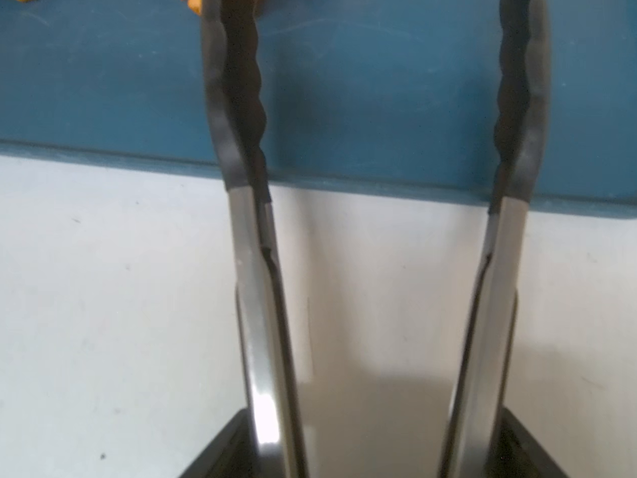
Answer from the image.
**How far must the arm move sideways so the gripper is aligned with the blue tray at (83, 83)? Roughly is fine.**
left 12cm

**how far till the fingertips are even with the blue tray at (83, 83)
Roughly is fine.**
8cm

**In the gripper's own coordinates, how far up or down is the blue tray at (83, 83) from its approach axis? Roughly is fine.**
up 8cm

